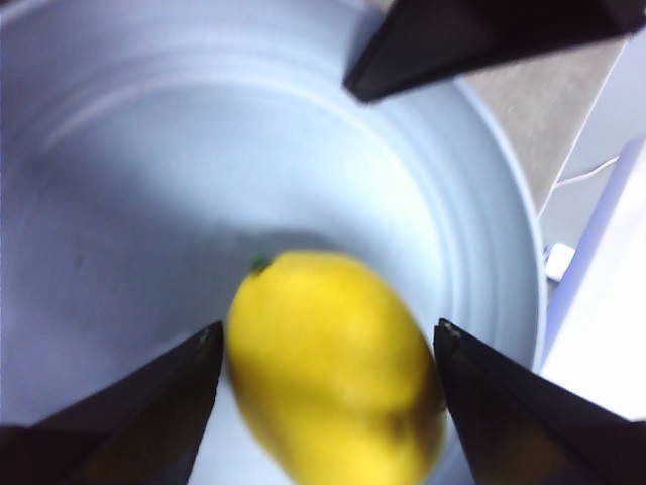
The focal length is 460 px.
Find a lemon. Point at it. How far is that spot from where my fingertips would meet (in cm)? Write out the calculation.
Where the fingertips would meet: at (330, 335), depth: about 13.3 cm
Lemon: at (333, 374), depth: about 11.0 cm
Ahead = object depth - fingertip depth = 11.0 - 13.3 = -2.3 cm
Right of the fingertips: about 0.1 cm
Down from the fingertips: about 0.5 cm
Straight-line distance = sqrt(ahead^2 + right^2 + down^2) = sqrt((-2.3)^2 + 0.1^2 + 0.5^2) = 2.4 cm
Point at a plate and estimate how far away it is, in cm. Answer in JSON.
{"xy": [151, 152], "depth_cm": 16.9}
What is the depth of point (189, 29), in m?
0.157
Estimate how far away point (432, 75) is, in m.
0.132
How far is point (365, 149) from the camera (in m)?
0.196
